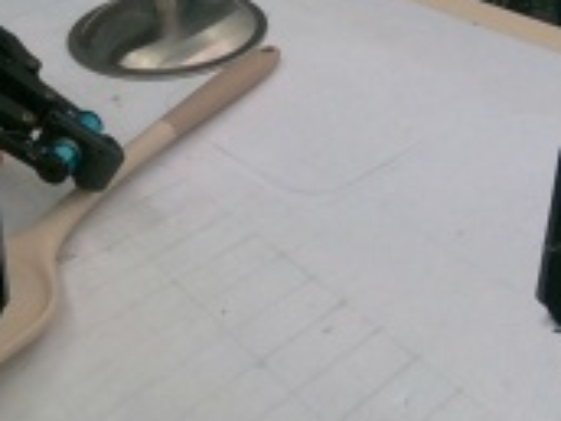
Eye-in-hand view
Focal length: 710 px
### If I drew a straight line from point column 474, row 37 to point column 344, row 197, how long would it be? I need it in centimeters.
20.2 centimetres

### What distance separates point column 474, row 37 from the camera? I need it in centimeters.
49.8 centimetres

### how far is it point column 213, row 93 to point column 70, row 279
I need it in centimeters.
15.1 centimetres

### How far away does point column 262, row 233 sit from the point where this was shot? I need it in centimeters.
34.3 centimetres

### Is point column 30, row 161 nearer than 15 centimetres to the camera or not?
No

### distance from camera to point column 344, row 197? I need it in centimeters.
36.4 centimetres

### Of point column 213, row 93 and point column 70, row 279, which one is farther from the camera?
Point column 213, row 93

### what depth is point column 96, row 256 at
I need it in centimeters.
33.1 centimetres

